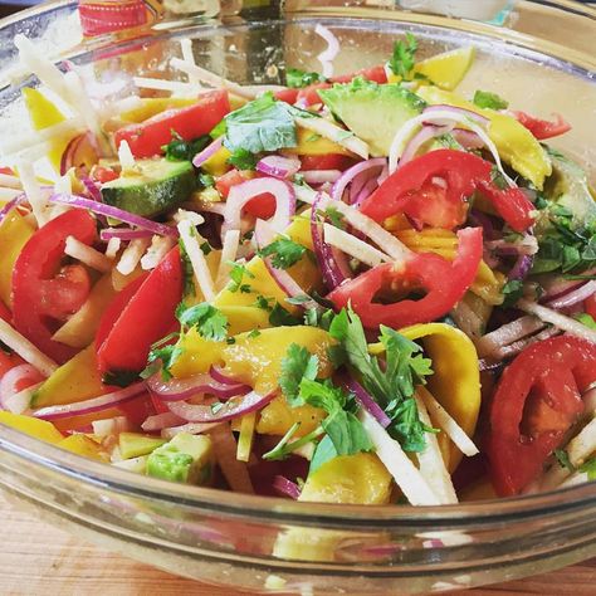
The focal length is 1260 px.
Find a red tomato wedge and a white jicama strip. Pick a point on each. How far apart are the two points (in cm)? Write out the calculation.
Red tomato wedge: pixel (445, 191), depth ≈ 46.9 cm
White jicama strip: pixel (357, 223), depth ≈ 46.0 cm
Difference across the image ≈ 3.5 cm
Depth difference = 46.9 − 46.0 = 0.9 cm
Distance = √(difference across the image² + depth difference²) = √(3.5² + 0.9²) = 3.6 cm
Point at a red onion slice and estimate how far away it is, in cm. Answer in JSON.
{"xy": [115, 214], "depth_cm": 47.4}
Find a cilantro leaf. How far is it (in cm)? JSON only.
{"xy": [260, 126], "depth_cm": 49.7}
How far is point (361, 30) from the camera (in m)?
0.649
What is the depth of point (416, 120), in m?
0.483
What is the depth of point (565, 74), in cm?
61.5
